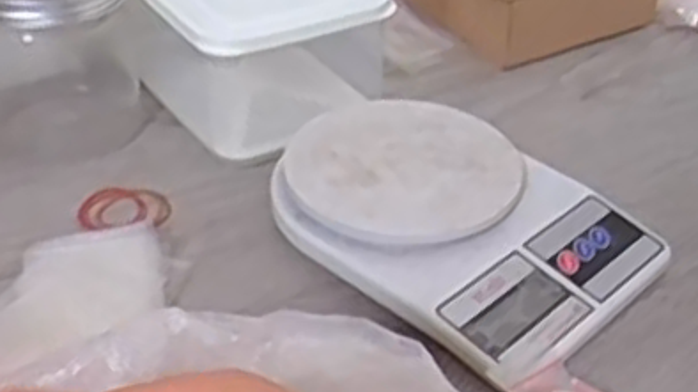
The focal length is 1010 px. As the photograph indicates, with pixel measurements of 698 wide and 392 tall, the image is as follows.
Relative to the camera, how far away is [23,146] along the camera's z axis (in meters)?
0.640

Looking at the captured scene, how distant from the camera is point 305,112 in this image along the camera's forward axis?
66.3cm

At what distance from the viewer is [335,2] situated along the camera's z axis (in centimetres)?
62.6

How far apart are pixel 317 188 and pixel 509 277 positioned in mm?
117

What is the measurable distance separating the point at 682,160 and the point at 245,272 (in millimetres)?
301

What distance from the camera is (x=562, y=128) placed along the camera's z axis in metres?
0.682

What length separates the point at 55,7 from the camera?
0.601m

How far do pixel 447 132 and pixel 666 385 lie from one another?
0.684 feet

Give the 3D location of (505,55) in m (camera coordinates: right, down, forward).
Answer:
(0.115, -0.103, 0.734)

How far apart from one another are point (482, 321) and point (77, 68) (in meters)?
0.341

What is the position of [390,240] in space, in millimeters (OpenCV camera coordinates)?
(22, 23, 530)

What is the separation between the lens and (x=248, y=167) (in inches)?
24.72

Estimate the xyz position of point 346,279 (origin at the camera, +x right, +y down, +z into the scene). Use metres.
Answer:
(0.000, 0.044, 0.536)

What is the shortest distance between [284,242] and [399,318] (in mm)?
91

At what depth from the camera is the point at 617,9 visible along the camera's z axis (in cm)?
78.1

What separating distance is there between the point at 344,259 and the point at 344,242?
1.0 centimetres

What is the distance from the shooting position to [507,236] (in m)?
0.539

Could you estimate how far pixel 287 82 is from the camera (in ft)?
2.327
